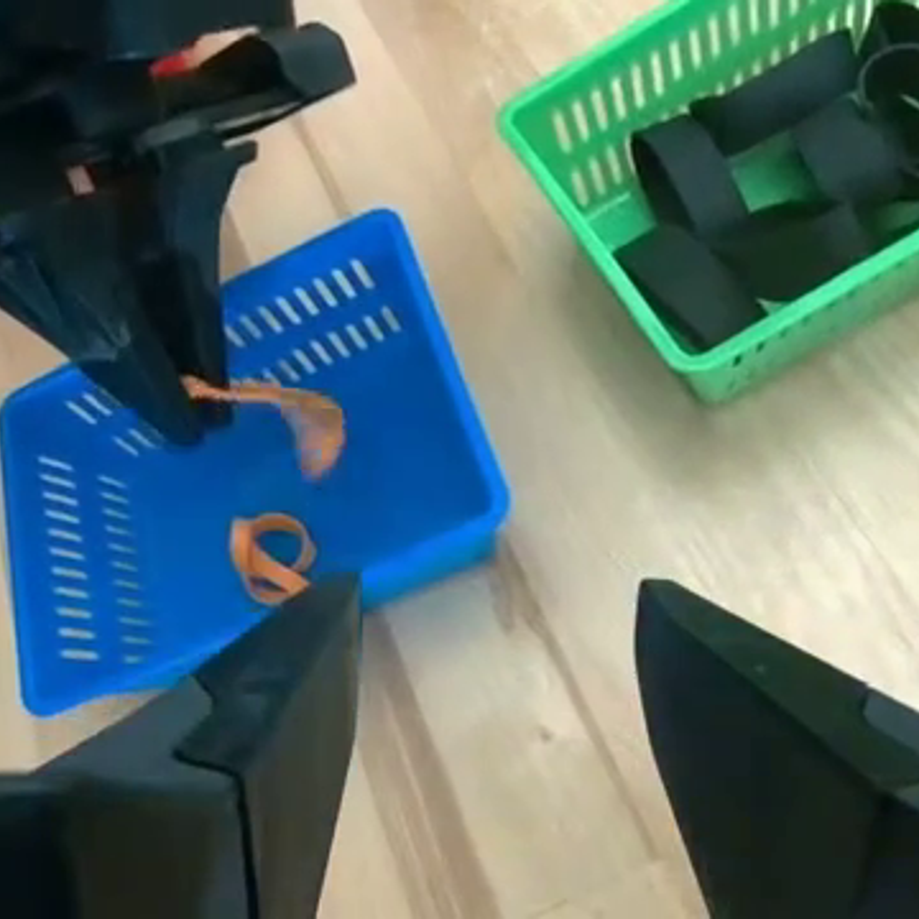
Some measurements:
**Question:** How big is the sideways gap from the hand to the green basket near column 807, row 156, and which way? Tell me briefly.
**Answer:** Roughly 4.1 inches to the right.

**Question:** How far does the hand need to go straight ahead to be even with the green basket near column 807, row 156? Tell me briefly.
**Answer:** About 6.7 inches.

**Question:** How much do I need to move up or down, in my own frame, to center the gripper on the green basket near column 807, row 156? Tell me briefly.
**Answer:** Should be 2.2 inches up.

